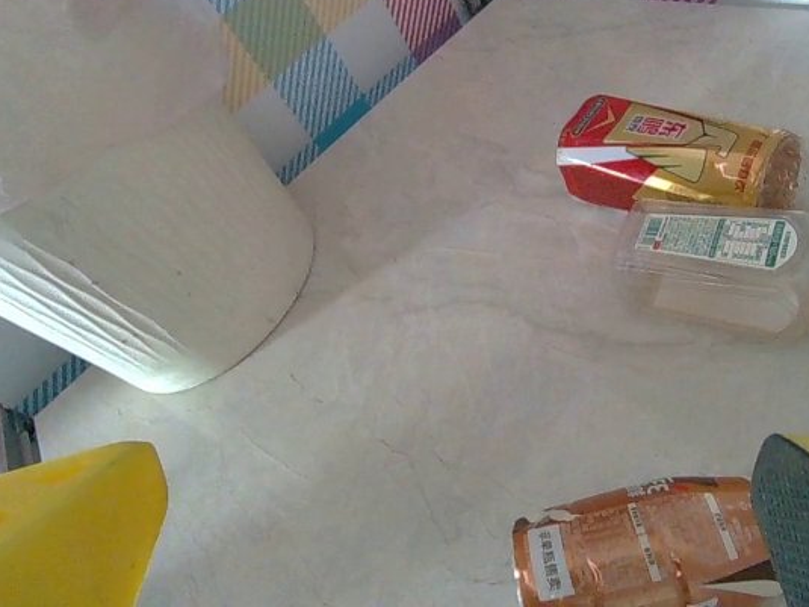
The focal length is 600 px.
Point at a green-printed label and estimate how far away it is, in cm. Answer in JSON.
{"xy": [726, 239], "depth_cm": 30.4}
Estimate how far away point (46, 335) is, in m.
0.433
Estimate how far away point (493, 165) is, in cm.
52.3
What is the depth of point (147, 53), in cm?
37.6
